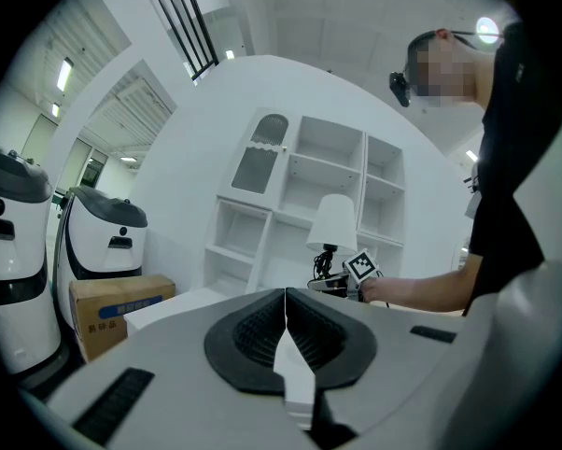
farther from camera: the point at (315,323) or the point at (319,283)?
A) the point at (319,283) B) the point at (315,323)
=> A
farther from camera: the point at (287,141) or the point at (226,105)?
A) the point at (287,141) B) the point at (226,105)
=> B
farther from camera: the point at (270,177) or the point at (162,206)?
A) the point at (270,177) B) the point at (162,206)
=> B
